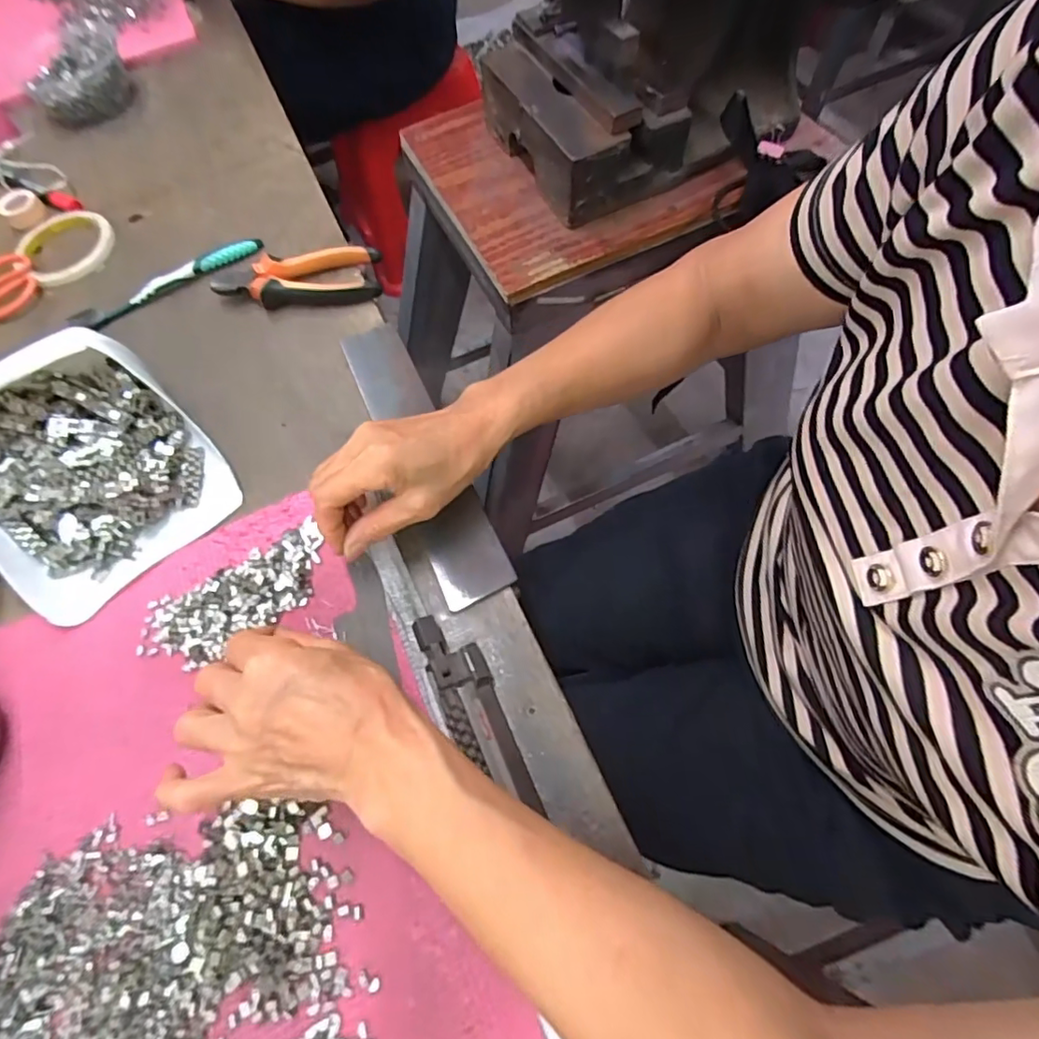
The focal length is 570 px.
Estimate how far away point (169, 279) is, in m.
0.532
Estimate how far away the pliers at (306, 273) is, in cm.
52.3
